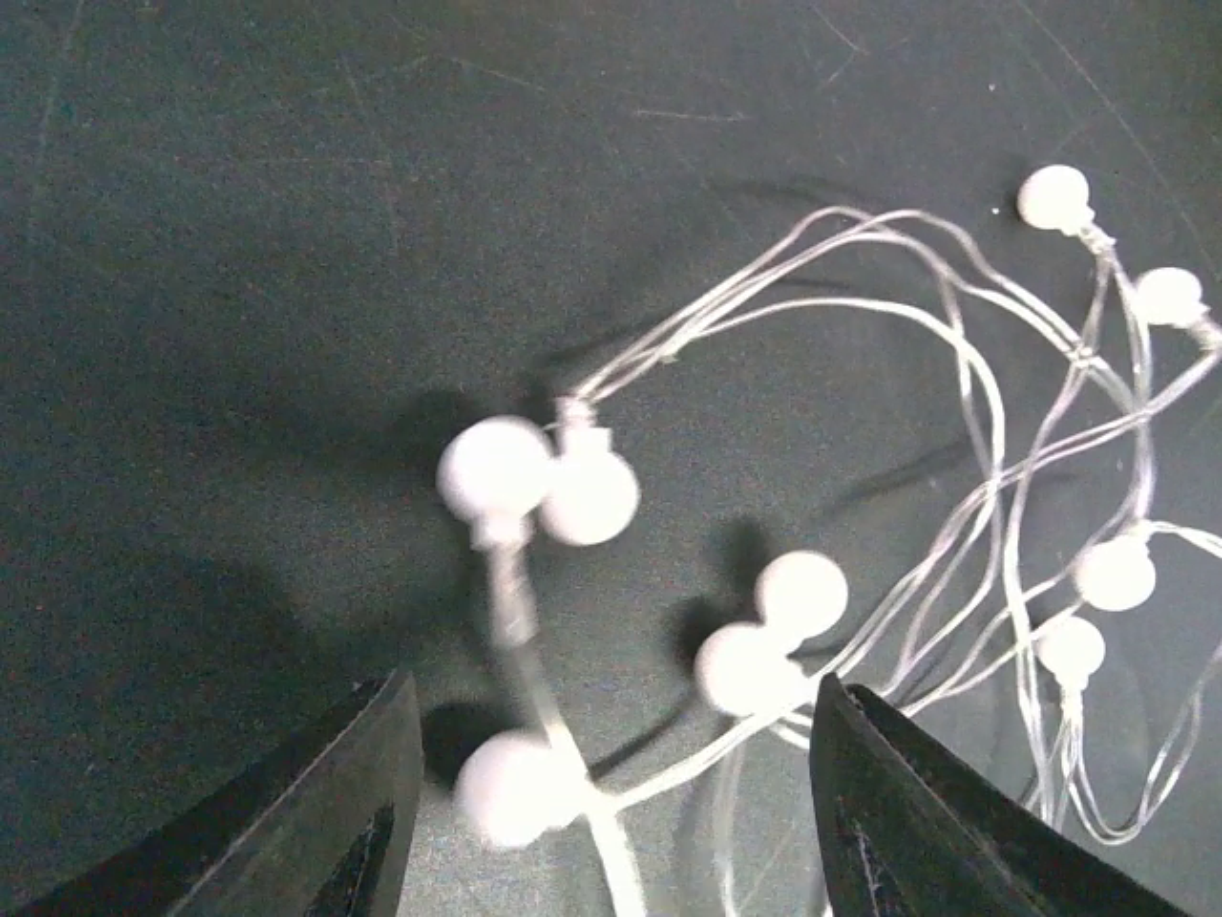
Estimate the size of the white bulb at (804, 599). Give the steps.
True span ≈ 1.7 cm
Edges: (781, 555), (822, 633)
Apparent span = sqrt((822 - 781)^2 + (633 - 555)^2) = 88 px
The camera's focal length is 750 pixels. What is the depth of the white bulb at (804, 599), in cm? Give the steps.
Distance from the camera = focal length * true span / apparent span = 750 * 1.7 / 88 = 14.5 cm
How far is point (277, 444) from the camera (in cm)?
10.4
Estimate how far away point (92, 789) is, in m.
0.09
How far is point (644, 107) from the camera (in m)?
0.14
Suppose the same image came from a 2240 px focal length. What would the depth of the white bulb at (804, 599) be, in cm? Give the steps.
Distance from the camera = focal length * true span / apparent span = 2240 * 1.7 / 88 = 43.3 cm
